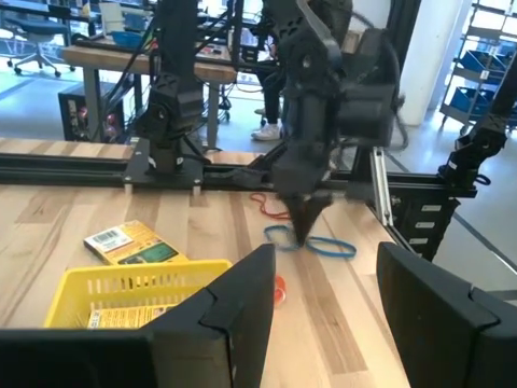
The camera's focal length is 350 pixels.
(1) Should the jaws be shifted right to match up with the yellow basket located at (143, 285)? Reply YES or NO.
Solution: NO
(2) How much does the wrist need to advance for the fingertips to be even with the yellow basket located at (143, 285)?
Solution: Roughly 19.7 centimeters ahead of the tips.
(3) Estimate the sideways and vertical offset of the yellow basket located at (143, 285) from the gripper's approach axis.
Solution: It's 16.4 centimeters to the left and 14.4 centimeters down.
